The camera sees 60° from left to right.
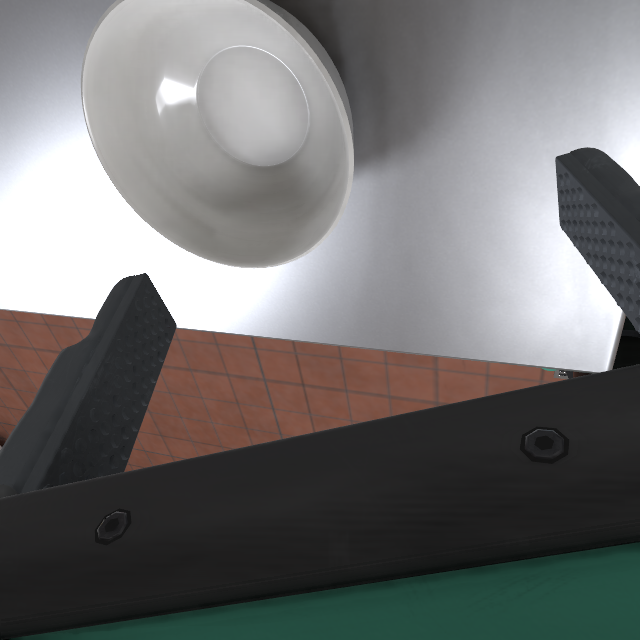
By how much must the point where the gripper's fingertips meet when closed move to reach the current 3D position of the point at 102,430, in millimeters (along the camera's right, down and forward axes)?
(-54, 43, -33)

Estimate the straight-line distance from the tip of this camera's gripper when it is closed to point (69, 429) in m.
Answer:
0.081

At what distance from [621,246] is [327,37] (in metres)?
0.229

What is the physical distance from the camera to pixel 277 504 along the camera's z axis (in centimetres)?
6.2

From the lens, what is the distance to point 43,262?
47.5 cm

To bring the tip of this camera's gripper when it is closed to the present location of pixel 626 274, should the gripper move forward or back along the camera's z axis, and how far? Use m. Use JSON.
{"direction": "back", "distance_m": 0.044}

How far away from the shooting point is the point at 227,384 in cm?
207.5

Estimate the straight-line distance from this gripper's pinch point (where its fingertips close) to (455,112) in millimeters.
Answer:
177

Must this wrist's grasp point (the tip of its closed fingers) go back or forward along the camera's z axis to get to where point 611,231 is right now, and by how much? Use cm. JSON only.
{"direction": "back", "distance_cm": 4.3}

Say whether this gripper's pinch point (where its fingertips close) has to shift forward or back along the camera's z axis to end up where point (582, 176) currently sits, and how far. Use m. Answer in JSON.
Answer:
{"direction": "back", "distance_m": 0.028}

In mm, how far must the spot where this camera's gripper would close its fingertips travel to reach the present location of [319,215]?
162

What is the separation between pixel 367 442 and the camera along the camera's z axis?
0.213 feet

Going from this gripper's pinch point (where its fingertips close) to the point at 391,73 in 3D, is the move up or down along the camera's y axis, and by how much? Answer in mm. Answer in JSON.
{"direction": "up", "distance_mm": 108}

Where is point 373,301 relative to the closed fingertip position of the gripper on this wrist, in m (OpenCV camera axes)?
(0.030, 0.006, 0.238)

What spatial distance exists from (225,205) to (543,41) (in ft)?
0.637

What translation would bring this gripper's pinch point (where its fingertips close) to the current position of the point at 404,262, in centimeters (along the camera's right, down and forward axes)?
(4.8, -1.8, 20.9)

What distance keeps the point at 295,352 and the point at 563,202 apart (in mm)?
1717

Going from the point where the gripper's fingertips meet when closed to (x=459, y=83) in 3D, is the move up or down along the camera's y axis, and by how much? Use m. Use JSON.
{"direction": "up", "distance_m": 0.100}

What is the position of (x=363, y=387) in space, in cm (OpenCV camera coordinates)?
(14.5, 22.5, 185.0)

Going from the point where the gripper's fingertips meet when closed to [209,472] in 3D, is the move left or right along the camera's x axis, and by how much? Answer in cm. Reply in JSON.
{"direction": "left", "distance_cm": 2.1}
